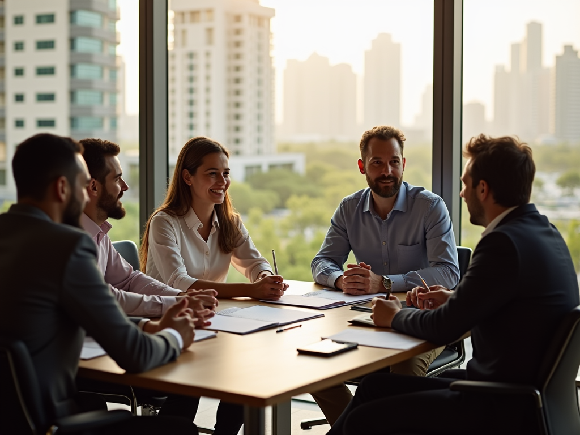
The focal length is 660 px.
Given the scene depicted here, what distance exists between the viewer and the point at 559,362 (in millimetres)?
1769

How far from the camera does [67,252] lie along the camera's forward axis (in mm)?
1582

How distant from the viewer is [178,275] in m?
2.84

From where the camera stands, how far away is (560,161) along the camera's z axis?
3.28 meters

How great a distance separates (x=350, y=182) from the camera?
14.7 ft

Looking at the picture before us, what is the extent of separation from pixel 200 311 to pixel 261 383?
646mm

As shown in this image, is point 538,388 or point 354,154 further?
point 354,154

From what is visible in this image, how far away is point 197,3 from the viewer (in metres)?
4.66

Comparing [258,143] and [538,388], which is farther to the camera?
[258,143]

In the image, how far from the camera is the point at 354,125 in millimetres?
4184

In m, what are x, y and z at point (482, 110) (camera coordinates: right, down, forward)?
(1.01, -0.56, 3.43)

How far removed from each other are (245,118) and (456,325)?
3.20m

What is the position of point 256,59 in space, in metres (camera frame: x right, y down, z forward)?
(-0.25, -1.18, 4.88)

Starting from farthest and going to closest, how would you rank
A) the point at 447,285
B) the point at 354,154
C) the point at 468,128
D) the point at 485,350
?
the point at 354,154 → the point at 468,128 → the point at 447,285 → the point at 485,350

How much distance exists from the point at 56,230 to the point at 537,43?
8.54ft

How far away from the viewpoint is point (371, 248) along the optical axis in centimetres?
324

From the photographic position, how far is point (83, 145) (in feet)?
8.57

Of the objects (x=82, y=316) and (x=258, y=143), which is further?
(x=258, y=143)

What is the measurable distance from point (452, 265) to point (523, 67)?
113cm

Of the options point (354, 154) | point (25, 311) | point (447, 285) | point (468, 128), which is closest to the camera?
point (25, 311)

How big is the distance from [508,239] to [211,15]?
3438mm

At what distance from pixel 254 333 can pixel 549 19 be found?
7.33 feet

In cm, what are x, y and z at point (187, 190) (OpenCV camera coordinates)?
(-50, -13, 318)
